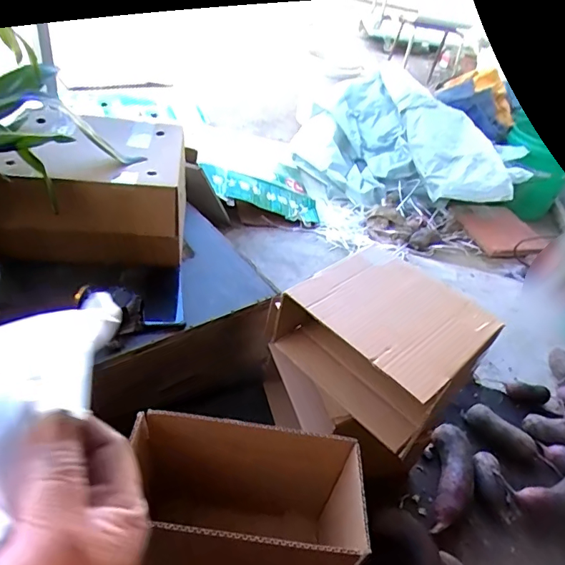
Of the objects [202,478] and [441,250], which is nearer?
[202,478]

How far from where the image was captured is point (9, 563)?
18.1 cm

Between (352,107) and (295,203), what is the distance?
52.7 cm

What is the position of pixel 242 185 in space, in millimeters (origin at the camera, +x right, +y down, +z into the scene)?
(-140, -342, 1648)

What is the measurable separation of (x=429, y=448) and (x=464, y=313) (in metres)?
0.39

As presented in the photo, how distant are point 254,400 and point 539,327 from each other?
87.0 cm

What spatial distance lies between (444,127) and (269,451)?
58.62 inches

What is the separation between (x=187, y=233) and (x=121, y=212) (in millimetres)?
162

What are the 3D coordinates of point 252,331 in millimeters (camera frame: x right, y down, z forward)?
(-66, 106, 1011)

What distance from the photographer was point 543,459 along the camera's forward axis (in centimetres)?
96.5

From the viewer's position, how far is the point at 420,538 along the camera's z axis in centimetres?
78.0

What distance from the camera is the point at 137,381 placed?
0.90 metres

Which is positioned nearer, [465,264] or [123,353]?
[123,353]

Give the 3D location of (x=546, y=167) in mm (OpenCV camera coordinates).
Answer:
(1013, -440, 1790)

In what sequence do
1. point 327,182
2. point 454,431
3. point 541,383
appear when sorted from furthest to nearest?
point 327,182
point 541,383
point 454,431

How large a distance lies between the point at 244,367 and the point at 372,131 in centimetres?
123.2

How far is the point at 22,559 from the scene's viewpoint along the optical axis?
0.18m

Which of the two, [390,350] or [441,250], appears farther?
[441,250]

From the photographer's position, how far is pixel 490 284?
1.49 meters

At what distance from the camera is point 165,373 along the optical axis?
931 mm

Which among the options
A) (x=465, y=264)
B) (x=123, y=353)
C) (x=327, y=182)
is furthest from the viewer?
(x=327, y=182)

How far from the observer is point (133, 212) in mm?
1060

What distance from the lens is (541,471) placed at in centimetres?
95.4
